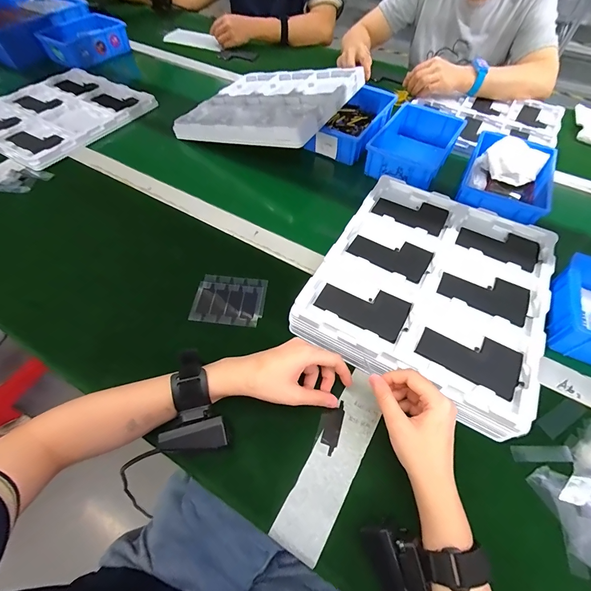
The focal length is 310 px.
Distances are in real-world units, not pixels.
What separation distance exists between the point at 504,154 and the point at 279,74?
516 mm

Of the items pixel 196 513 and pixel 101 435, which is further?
pixel 196 513

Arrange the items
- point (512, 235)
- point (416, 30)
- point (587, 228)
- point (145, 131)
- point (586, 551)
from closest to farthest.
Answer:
point (586, 551), point (512, 235), point (587, 228), point (145, 131), point (416, 30)

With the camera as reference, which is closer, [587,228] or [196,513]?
[196,513]

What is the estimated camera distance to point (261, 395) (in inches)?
12.75

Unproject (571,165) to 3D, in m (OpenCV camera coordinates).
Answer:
(0.558, -0.264, 0.635)

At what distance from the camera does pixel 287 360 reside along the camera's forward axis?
329mm

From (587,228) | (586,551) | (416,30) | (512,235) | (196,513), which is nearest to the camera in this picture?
(586,551)

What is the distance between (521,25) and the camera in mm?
779

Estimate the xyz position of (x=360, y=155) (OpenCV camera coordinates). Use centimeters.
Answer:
(12.8, -27.5, 61.8)

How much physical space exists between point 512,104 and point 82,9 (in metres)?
1.28

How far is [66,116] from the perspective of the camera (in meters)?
0.78

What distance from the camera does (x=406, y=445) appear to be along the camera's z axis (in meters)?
0.29

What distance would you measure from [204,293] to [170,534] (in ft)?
1.05

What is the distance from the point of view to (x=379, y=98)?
685mm

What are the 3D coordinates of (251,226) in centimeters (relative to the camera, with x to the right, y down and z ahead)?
(-7.2, -11.3, 51.6)

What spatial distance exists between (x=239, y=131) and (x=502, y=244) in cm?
48.0

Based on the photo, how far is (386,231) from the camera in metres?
0.46

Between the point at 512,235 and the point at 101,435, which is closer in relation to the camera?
the point at 101,435

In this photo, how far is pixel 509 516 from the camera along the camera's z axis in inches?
12.62

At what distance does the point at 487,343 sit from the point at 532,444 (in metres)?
0.12

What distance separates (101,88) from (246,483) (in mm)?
961

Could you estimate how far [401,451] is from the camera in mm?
289
